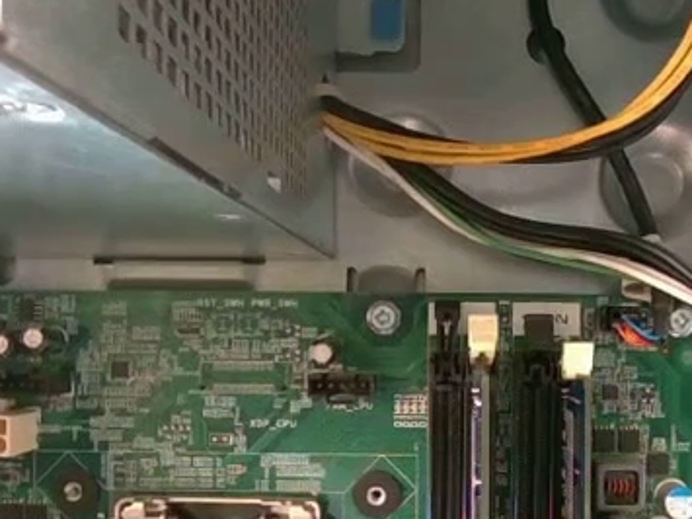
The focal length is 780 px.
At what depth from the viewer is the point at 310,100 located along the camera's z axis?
16.9cm

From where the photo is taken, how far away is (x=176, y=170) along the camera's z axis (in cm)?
9.0

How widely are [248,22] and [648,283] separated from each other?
0.109 meters

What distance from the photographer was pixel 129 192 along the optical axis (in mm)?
104

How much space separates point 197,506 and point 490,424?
74 mm

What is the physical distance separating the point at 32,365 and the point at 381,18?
124mm

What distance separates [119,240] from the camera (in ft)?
0.548

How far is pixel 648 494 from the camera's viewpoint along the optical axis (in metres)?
0.173

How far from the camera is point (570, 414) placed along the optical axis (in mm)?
160

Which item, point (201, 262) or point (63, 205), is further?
point (201, 262)

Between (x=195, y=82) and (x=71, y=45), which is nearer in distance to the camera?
(x=71, y=45)

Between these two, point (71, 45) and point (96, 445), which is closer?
point (71, 45)

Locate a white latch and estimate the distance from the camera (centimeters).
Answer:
[482, 330], 16.8 centimeters

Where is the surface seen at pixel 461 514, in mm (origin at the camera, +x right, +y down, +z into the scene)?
(26, 59, 172)

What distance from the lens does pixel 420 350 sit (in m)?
0.187

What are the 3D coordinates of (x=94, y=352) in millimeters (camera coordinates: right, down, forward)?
(-62, 23, 197)

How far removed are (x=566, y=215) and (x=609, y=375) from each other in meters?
0.042

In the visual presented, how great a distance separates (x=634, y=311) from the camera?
0.587 feet

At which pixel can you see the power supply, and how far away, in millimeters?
(147, 12), 78 millimeters
